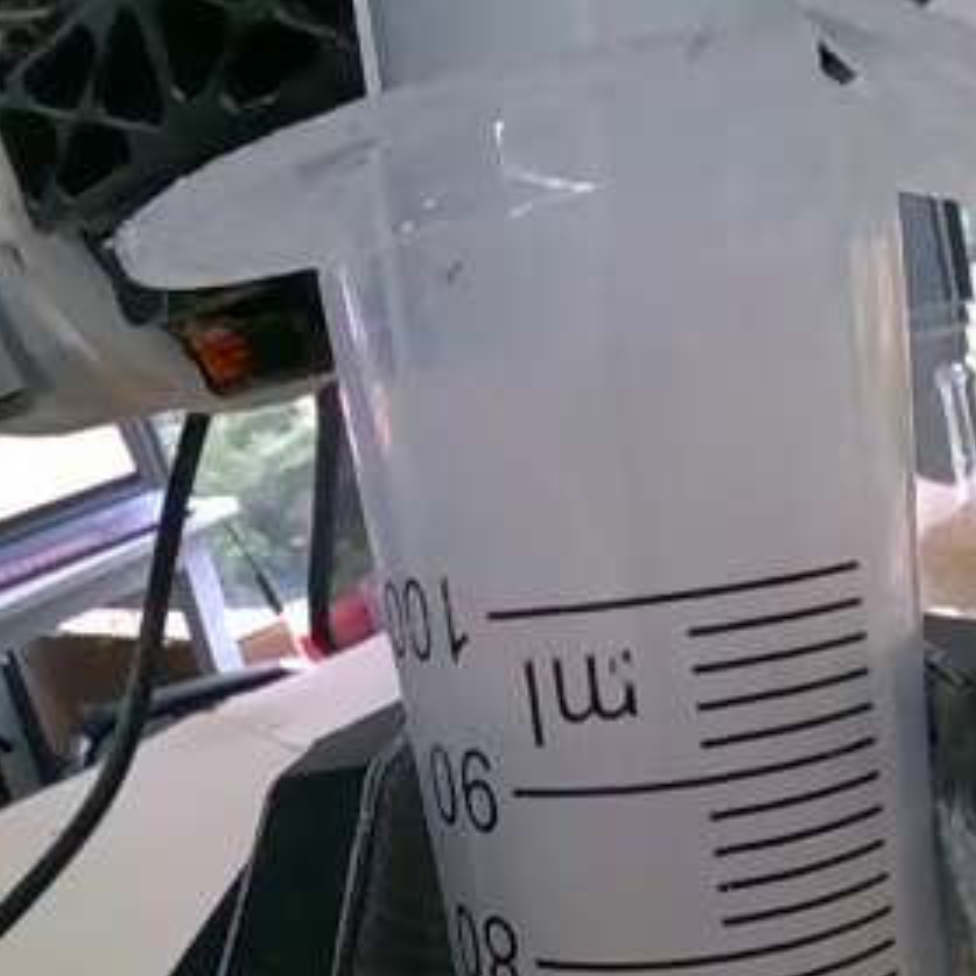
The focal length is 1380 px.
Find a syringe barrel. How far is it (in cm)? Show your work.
Location: (624, 327)
Opposite edges: (409, 729), (918, 652)
Size in the image = sqrt((918 - 409)^2 + (729 - 652)^2) = 515 px
Actual size: about 3.0 cm
Distance from the camera = focal length * actual size / size in the image = 1380 * 3.0 / 515 = 8.0 cm
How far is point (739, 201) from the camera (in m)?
0.073
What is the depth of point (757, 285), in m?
0.074
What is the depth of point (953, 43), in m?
0.077
